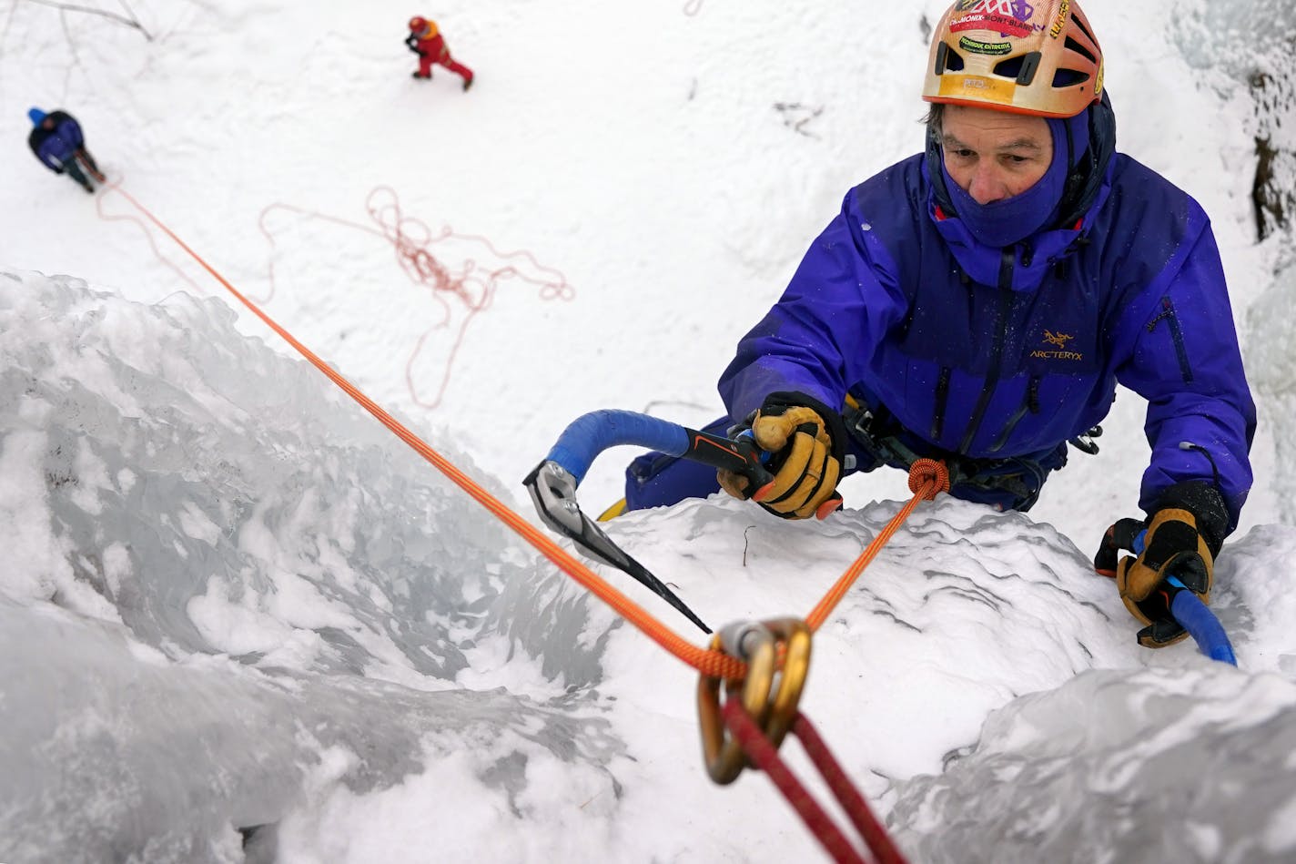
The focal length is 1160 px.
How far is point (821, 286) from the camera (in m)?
1.524
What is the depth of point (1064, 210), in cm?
141.5
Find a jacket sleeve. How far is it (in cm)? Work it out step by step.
Position in the image: (1191, 375)
Edges: (1191, 204), (1230, 531)
Span in the image = √((1230 - 1191)² + (531 - 204)²) = 329 px
Physical span ≈ 40.9 cm
Distance from the camera = focal length · physical span / span in the image = 1160 · 40.9 / 329 = 144.2 cm
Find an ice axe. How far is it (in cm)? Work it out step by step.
Position in the image: (611, 435)
Edges: (532, 500), (758, 448)
Span in the image = √((758 - 532)² + (500 - 448)²) = 232 px
Physical span ≈ 23.5 cm
Distance from the camera = focal length · physical span / span in the image = 1160 · 23.5 / 232 = 117.5 cm
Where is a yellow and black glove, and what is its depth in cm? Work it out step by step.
Position in the image: (1167, 557)
Edges: (1138, 640), (1204, 482)
Span in the image = √((1204 - 1138)² + (640 - 482)²) = 171 px
Physical span ≈ 19.4 cm
Distance from the camera = focal length · physical span / span in the image = 1160 · 19.4 / 171 = 131.6 cm
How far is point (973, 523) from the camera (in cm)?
151.0
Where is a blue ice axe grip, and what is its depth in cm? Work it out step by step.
Position in the image: (653, 437)
Edges: (560, 435), (764, 455)
Span in the image = √((764 - 560)² + (455 - 435)²) = 205 px
Physical span ≈ 22.3 cm
Distance from the camera = focal length · physical span / span in the image = 1160 · 22.3 / 205 = 126.2 cm
